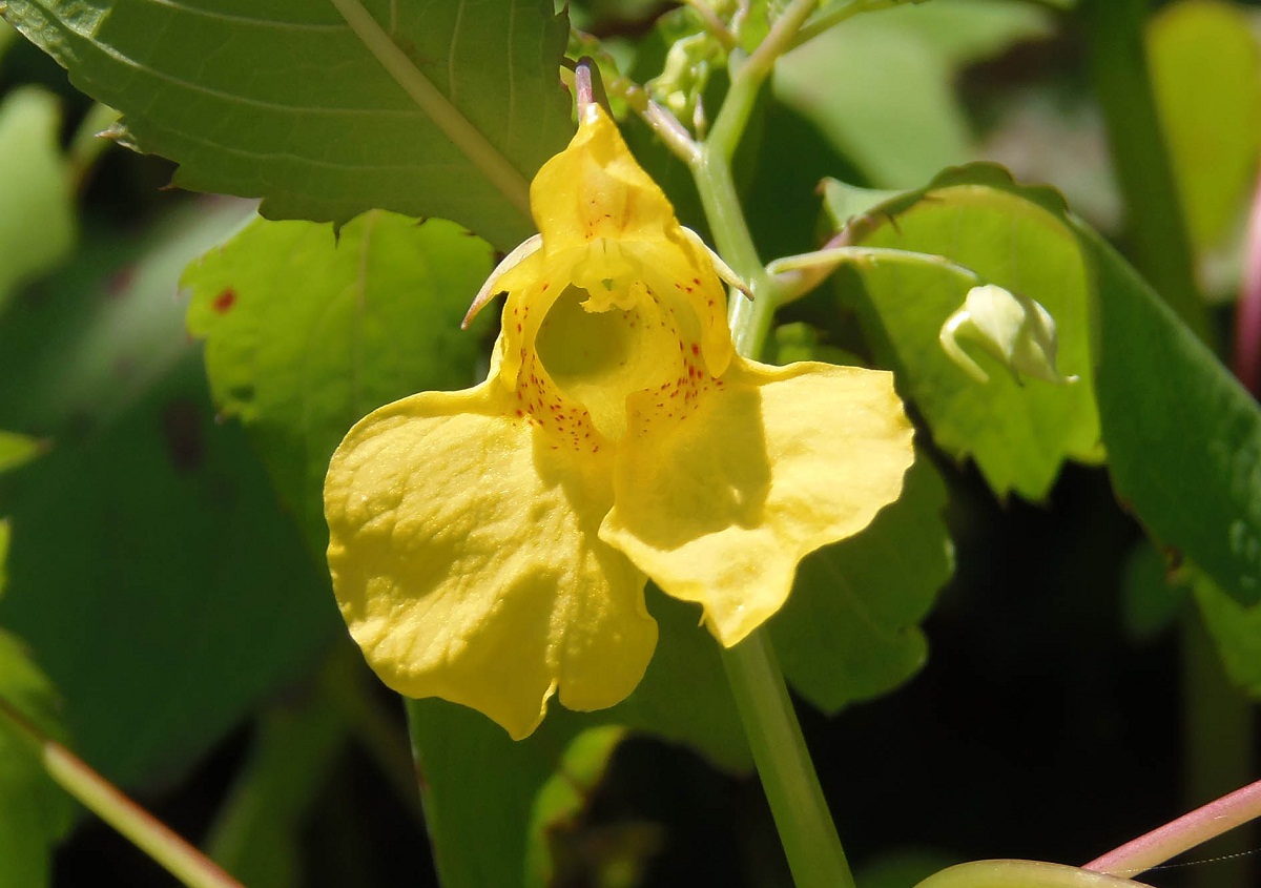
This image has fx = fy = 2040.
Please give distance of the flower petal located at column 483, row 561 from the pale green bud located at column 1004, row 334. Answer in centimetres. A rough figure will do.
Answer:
3
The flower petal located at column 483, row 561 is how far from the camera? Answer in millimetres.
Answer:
97
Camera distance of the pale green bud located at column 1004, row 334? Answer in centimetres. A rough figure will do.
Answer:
10
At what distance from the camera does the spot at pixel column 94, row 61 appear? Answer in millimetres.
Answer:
105
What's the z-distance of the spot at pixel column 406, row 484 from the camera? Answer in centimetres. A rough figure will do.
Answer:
10
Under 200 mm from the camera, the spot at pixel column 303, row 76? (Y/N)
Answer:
Y.
